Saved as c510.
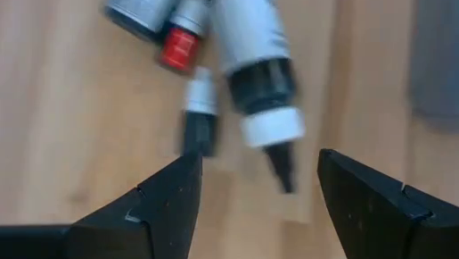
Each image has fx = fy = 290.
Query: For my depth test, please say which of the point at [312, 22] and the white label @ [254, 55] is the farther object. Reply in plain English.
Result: The point at [312, 22] is the farther one.
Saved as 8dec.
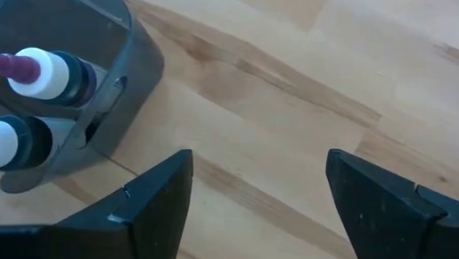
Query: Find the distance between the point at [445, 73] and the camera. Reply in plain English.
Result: It's about 22.4 cm away.
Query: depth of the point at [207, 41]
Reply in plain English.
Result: Close to 25.1 cm.
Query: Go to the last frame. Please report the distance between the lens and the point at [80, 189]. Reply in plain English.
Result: Around 26.2 cm.
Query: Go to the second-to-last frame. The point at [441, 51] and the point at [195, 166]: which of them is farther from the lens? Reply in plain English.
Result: The point at [441, 51] is further away.
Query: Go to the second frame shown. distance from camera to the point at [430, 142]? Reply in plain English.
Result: I'd say 22.4 cm.
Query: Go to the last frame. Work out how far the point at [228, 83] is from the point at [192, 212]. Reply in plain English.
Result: Around 11.3 cm, point to point.
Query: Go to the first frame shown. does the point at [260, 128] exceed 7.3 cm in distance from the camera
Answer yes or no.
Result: Yes.
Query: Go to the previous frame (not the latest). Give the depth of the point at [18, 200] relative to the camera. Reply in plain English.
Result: 18.9 cm.
